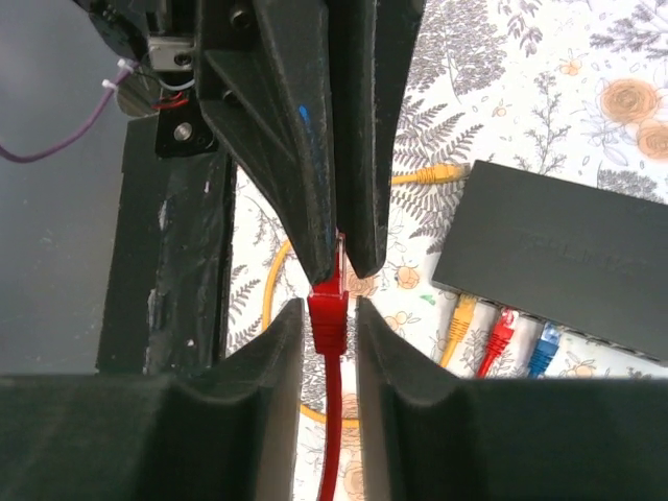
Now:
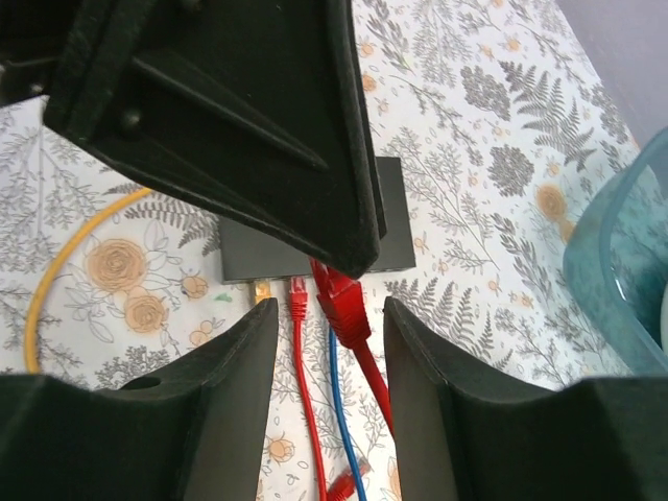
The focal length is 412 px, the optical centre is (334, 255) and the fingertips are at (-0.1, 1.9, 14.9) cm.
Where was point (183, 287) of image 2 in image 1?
[397, 274]
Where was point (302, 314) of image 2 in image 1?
[499, 351]
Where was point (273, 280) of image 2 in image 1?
[483, 301]
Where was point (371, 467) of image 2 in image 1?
out of view
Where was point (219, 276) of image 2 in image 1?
[431, 276]
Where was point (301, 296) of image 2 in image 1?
[505, 331]
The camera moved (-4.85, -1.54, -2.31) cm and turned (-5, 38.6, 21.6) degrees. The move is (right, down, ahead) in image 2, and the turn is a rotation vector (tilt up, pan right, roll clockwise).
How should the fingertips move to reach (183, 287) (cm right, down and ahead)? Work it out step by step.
Match in image 1: (397, 274)
Lens distortion: small
Without the rotation = (397, 274) rotated by (5, -38.6, -21.6) degrees = (100, 268)
Shift in x = 100 - 183 = -83 px
Pixels from centre = 100 - 334 = -234 px
Depth = (focal length * move right - pixels from centre * move ahead) / shift = (412 * (-4.85) - (-234) * (-2.31)) / (-83) = (-1998.2 - 540.54) / (-83) = -2538.74 / (-83) = 30.6 cm
Right of the camera = (x - centre x) * depth / focal length = (183 - 334) * 30.6 / 412 = -11.2 cm
Down from the camera = (y - centre y) * depth / focal length = (287 - 255) * 30.6 / 412 = 2.4 cm
From the fingertips = (right, down, depth) - fingertips = (-11.2, 2.4, 30.6) - (-0.1, 1.9, 14.9) = (-11.1, 0.5, 15.7) cm
Between the fingers? no
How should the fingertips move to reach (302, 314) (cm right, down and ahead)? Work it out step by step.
Match in image 1: (499, 351)
Lens distortion: small
Without the rotation = (499, 351) rotated by (5, -38.6, -21.6) degrees = (232, 298)
Shift in x = 232 - 302 = -70 px
Pixels from centre = 232 - 334 = -102 px
Depth = (focal length * move right - pixels from centre * move ahead) / shift = (412 * (-4.85) - (-102) * (-2.31)) / (-70) = (-1998.2 - 235.62) / (-70) = -2233.82 / (-70) = 31.9 cm
Right of the camera = (x - centre x) * depth / focal length = (302 - 334) * 31.9 / 412 = -2.5 cm
Down from the camera = (y - centre y) * depth / focal length = (314 - 255) * 31.9 / 412 = 4.6 cm
From the fingertips = (right, down, depth) - fingertips = (-2.5, 4.6, 31.9) - (-0.1, 1.9, 14.9) = (-2.4, 2.7, 17.0) cm
Between the fingers? no
